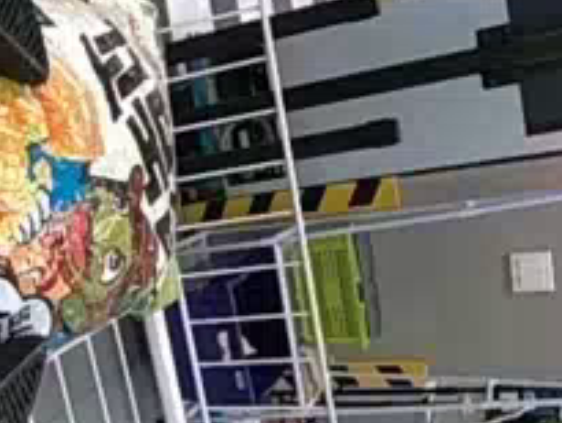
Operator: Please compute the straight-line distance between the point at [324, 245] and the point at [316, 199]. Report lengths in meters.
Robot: Around 0.36 metres, point to point.
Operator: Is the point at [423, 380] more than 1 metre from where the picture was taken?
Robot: yes
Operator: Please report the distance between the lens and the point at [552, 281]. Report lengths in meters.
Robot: Approximately 1.84 metres.
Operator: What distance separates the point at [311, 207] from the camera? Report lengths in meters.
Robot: I'd say 2.05 metres.
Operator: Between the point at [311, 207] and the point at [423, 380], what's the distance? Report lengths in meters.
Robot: ~0.70 metres
